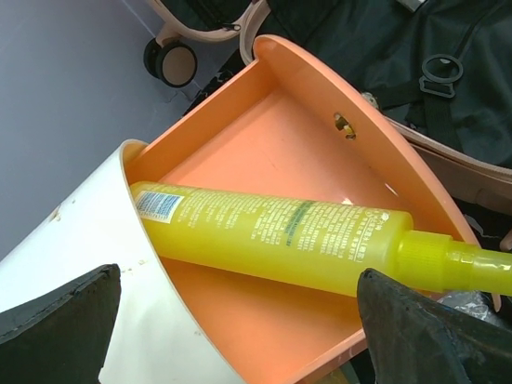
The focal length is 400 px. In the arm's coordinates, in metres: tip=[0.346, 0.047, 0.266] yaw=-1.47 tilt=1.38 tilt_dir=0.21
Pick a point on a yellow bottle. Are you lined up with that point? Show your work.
Yellow bottle: pixel (301, 242)
Going straight down, the gripper lands at: (304, 318)
Error right in the image ≈ 0.017 m
Error up in the image ≈ 0.021 m
Image right, in the arm's axes = (cos(yaw), sin(yaw)) = (cos(-1.47), sin(-1.47)) = (0.101, -0.995)
Image up, in the arm's axes = (-sin(yaw), cos(yaw)) = (0.995, 0.101)
Move = error right * image right + error up * image up = 0.017 * (0.101, -0.995) + 0.021 * (0.995, 0.101) = (0.023, -0.015) m
Target = tip + move = (0.346, 0.047) + (0.023, -0.015) = (0.369, 0.032) m
Length of the move = sqrt(0.023^2 + (-0.015)^2) = 0.027 m
Lined up (within 0.02 m)? 0.027 >= 0.02, so no
